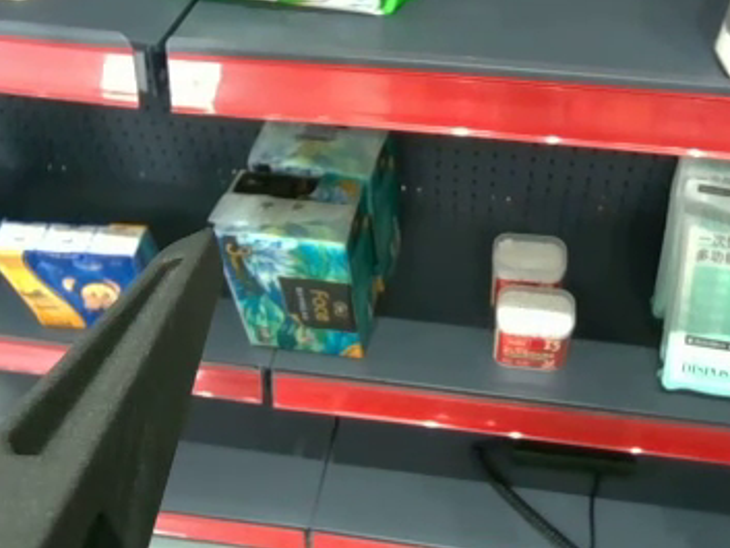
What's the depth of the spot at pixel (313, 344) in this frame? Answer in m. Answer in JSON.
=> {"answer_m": 0.746}
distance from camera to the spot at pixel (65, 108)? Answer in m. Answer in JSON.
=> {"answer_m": 0.908}
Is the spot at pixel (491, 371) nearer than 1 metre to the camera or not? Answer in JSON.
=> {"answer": true}
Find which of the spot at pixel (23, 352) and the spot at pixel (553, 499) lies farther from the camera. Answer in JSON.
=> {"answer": "spot at pixel (553, 499)"}
